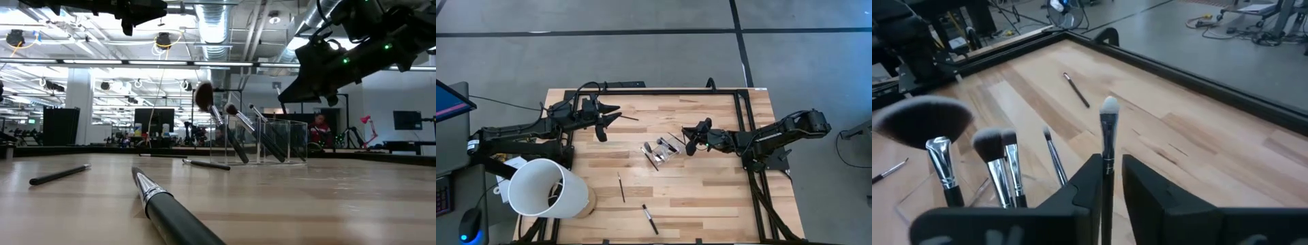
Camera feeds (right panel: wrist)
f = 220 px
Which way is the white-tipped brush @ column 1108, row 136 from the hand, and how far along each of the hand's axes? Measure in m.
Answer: left: 0.003m; up: 0.015m; back: 0.003m
